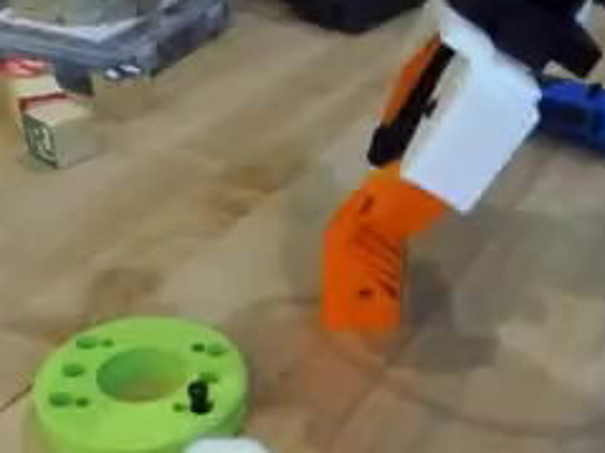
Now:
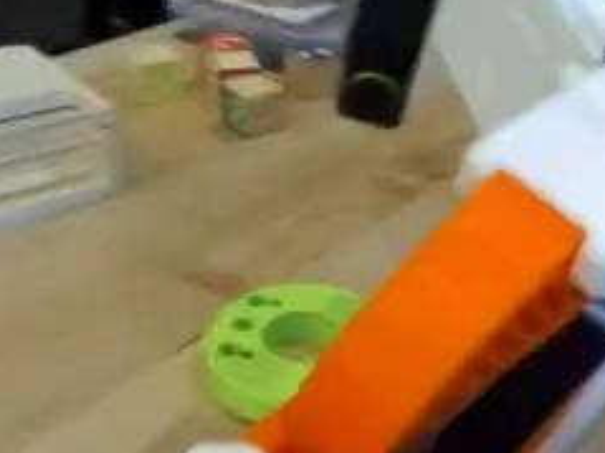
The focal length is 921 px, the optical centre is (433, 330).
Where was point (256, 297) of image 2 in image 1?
[86, 339]
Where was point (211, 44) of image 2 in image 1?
[8, 71]
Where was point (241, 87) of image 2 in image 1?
[46, 114]
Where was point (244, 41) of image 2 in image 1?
[44, 65]
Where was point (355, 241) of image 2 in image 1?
[190, 264]
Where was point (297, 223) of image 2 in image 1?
[125, 253]
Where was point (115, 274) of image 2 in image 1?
out of view
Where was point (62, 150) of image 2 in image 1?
out of view
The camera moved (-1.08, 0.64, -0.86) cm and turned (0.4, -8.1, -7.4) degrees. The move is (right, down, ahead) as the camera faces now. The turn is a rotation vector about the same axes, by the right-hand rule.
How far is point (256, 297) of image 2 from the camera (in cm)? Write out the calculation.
Same point in image 1: (86, 339)
Lens distortion: small
Corrected for the turn = (86, 339) rotated by (-0.4, 8.1, 7.4) degrees = (229, 310)
Parallax in x = 229 − 256 = -27 px
Pixels from centre = 229 − 433 = -204 px
Depth = (focal length × move right − pixels from centre × move ahead) ÷ parallax = (921 × (-1.08) − (-204) × (-0.86)) ÷ (-27) = (-994.68 − 175.44) ÷ (-27) = -1170.12 ÷ (-27) = 43.3 cm
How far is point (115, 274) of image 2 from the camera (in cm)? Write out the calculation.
Same point in image 1: out of view, so can't triangulate
Depth by eye ≈ 47.6 cm
